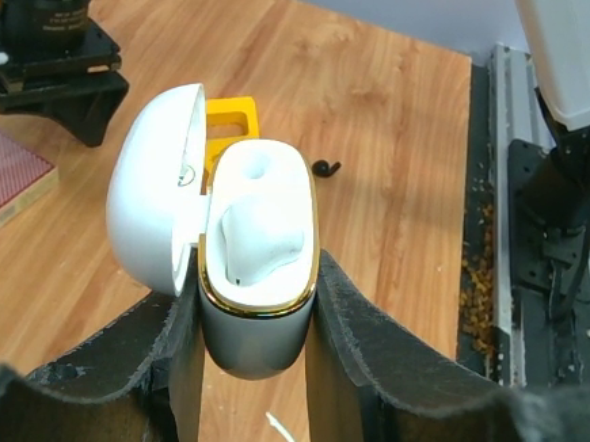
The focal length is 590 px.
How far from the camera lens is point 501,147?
64.3 cm

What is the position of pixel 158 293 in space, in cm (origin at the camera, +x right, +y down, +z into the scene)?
(-2.5, 1.3, 10.8)

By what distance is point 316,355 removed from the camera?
122 millimetres

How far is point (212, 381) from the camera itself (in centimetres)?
39.5

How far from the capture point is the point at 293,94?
2.029ft

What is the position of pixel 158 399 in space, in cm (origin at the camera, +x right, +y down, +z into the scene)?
(-1.7, 2.2, 7.2)

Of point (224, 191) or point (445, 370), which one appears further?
point (224, 191)

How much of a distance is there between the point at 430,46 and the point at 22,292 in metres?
0.571

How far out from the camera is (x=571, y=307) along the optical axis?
0.506 metres

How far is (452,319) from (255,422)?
0.602 feet

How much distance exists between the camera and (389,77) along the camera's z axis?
2.229 feet

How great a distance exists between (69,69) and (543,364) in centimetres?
41.8

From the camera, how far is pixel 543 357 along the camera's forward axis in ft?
1.557

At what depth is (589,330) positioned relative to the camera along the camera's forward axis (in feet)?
1.629

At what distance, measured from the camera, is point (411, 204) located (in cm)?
55.2

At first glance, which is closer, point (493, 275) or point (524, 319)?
point (524, 319)

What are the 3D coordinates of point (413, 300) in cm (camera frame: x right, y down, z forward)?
(9.4, 6.3, 47.9)

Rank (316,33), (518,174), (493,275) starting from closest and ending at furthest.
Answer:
(493,275) → (518,174) → (316,33)

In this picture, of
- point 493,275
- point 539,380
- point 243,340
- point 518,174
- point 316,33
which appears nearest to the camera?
point 243,340

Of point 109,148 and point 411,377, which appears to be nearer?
point 411,377

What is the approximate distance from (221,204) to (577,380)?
0.435 meters

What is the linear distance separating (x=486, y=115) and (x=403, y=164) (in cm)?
19.0

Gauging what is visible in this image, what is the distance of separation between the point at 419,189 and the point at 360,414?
0.507 m
